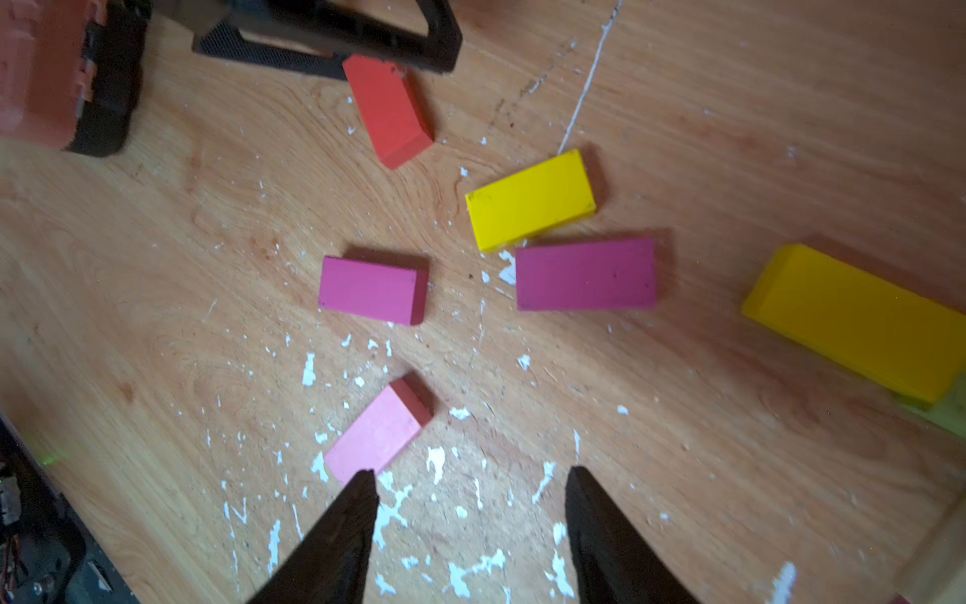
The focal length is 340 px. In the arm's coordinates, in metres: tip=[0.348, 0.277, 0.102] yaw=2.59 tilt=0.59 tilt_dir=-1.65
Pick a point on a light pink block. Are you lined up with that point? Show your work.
Light pink block: pixel (394, 418)
Spot straight below the gripper: (524, 408)
Gap right in the image ≈ -0.069 m
Gap up in the image ≈ -0.007 m
Image right, in the arm's axes = (cos(yaw), sin(yaw)) = (cos(2.59), sin(2.59)) = (-0.852, 0.524)
Image up, in the arm's axes = (-sin(yaw), cos(yaw)) = (-0.524, -0.852)
Move = gap right · image right + gap up · image up = -0.069 · (-0.852, 0.524) + (-0.007) · (-0.524, -0.852) = (0.062, -0.030) m
Target = tip + move = (0.348, 0.277) + (0.062, -0.030) = (0.410, 0.247) m
Length of the move = √(0.062² + (-0.030)²) = 0.069 m
Lined up (within 0.02 m)? 0.069 ≥ 0.02, so no
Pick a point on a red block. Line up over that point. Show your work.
Red block: pixel (397, 129)
Spot straight below the gripper: (524, 408)
Gap right in the image ≈ -0.066 m
Gap up in the image ≈ 0.140 m
Image right, in the arm's axes = (cos(yaw), sin(yaw)) = (cos(2.59), sin(2.59)) = (-0.852, 0.524)
Image up, in the arm's axes = (-sin(yaw), cos(yaw)) = (-0.524, -0.852)
Move = gap right · image right + gap up · image up = -0.066 · (-0.852, 0.524) + 0.140 · (-0.524, -0.852) = (-0.017, -0.154) m
Target = tip + move = (0.348, 0.277) + (-0.017, -0.154) = (0.331, 0.123) m
Length of the move = √((-0.017)² + (-0.154)²) = 0.155 m
Lined up before the move (within 0.02 m)? 0.155 ≥ 0.02, so no
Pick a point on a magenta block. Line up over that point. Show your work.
Magenta block: pixel (581, 275)
Spot straight below the gripper: (524, 408)
Gap right in the image ≈ 0.029 m
Gap up in the image ≈ 0.063 m
Image right, in the arm's axes = (cos(yaw), sin(yaw)) = (cos(2.59), sin(2.59)) = (-0.852, 0.524)
Image up, in the arm's axes = (-sin(yaw), cos(yaw)) = (-0.524, -0.852)
Move = gap right · image right + gap up · image up = 0.029 · (-0.852, 0.524) + 0.063 · (-0.524, -0.852) = (-0.058, -0.038) m
Target = tip + move = (0.348, 0.277) + (-0.058, -0.038) = (0.290, 0.239) m
Length of the move = √((-0.058)² + (-0.038)²) = 0.069 m
Lined up before the move (within 0.02 m)? 0.069 ≥ 0.02, so no
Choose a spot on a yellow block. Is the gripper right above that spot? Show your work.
Yellow block: pixel (541, 198)
Spot straight below the gripper: (524, 408)
Gap right in the image ≈ 0.012 m
Gap up in the image ≈ 0.098 m
Image right, in the arm's axes = (cos(yaw), sin(yaw)) = (cos(2.59), sin(2.59)) = (-0.852, 0.524)
Image up, in the arm's axes = (-sin(yaw), cos(yaw)) = (-0.524, -0.852)
Move = gap right · image right + gap up · image up = 0.012 · (-0.852, 0.524) + 0.098 · (-0.524, -0.852) = (-0.062, -0.077) m
Target = tip + move = (0.348, 0.277) + (-0.062, -0.077) = (0.286, 0.200) m
Length of the move = √((-0.062)² + (-0.077)²) = 0.099 m
Lined up (within 0.02 m)? 0.099 ≥ 0.02, so no
